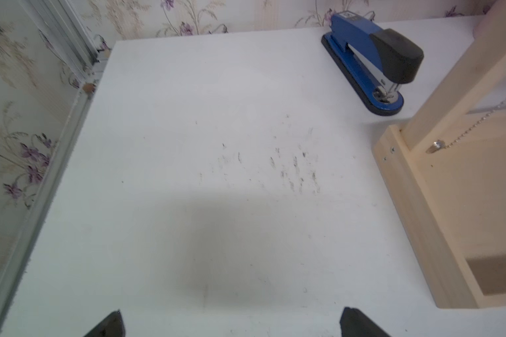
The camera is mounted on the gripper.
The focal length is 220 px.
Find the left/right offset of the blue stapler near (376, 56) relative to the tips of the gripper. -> right by 15.7 cm
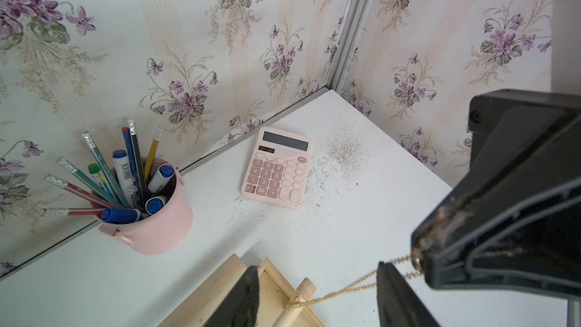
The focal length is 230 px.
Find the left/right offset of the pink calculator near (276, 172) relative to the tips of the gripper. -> left by 9.1 cm
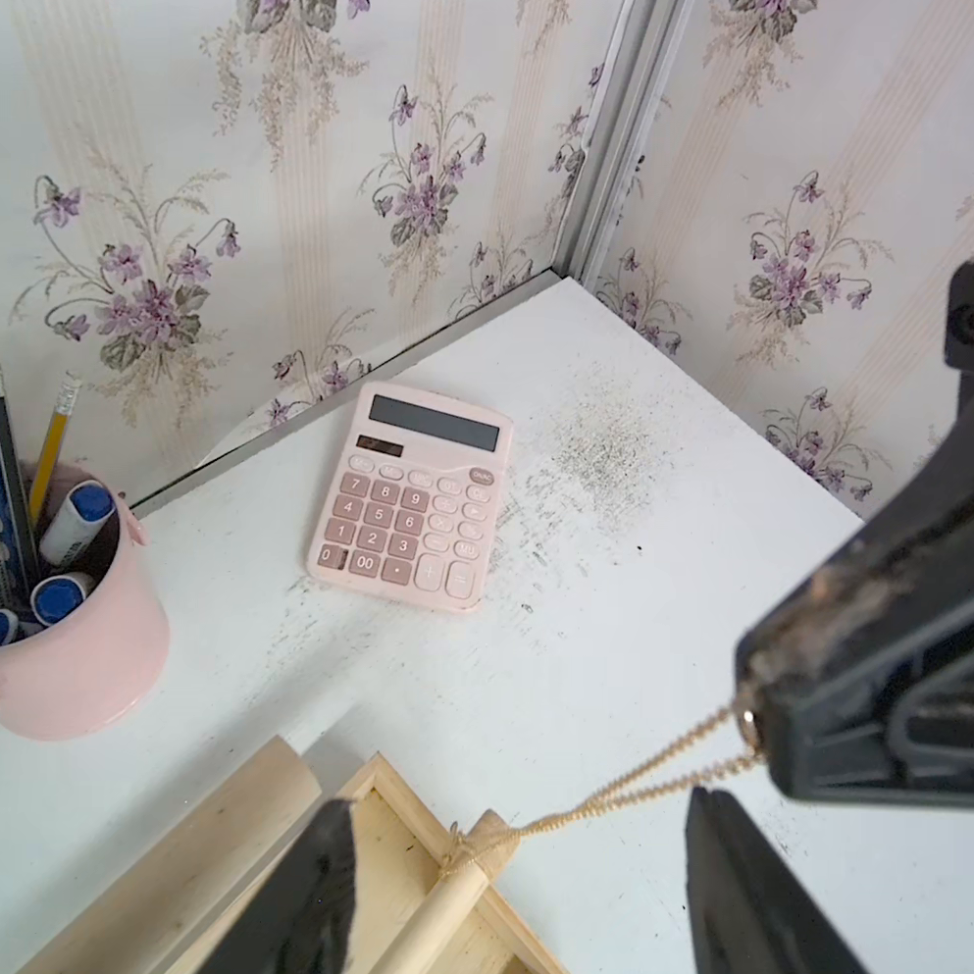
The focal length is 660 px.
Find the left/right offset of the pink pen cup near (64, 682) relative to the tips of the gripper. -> left by 21.9 cm
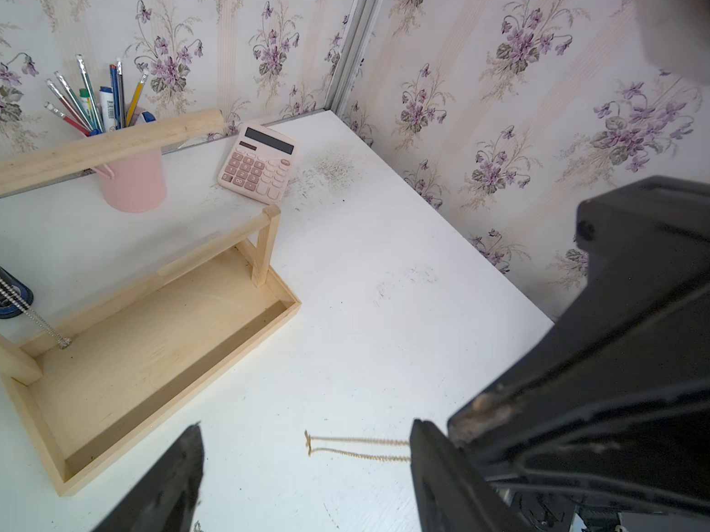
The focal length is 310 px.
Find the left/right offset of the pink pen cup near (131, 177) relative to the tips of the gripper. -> left by 25.1 cm
